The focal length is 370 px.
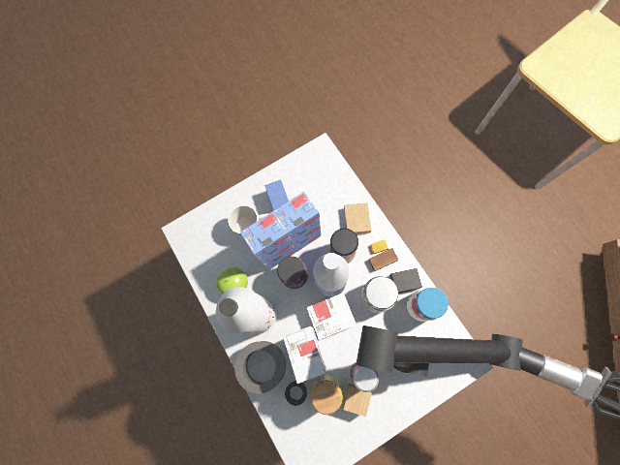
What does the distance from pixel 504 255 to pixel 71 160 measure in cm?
214.8

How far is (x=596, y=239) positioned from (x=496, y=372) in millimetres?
754

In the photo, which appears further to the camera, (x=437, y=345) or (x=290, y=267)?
(x=290, y=267)

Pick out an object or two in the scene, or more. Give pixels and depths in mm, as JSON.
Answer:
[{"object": "box", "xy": [304, 355], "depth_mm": 766}, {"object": "can", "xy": [364, 378], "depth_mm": 772}, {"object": "bottle", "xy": [330, 275], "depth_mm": 730}, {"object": "jar", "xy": [427, 304], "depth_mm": 833}]

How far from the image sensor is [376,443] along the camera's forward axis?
85.9cm

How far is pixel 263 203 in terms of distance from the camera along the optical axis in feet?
3.369

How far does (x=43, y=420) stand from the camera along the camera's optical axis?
62.32 inches

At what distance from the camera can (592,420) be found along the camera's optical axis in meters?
1.481

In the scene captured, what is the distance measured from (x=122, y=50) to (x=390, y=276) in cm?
201.5

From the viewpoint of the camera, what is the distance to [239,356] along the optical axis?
0.878 metres

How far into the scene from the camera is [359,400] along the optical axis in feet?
2.747

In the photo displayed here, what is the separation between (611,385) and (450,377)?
316 mm

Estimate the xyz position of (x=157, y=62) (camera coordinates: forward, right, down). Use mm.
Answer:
(2037, -831, -926)

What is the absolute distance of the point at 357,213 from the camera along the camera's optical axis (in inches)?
38.55

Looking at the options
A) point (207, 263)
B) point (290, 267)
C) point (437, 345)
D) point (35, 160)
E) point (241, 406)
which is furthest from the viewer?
point (35, 160)

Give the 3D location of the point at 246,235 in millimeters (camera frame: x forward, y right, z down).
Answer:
(794, -135, 7)

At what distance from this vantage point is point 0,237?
1812 millimetres

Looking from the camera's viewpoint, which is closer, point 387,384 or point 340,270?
point 340,270
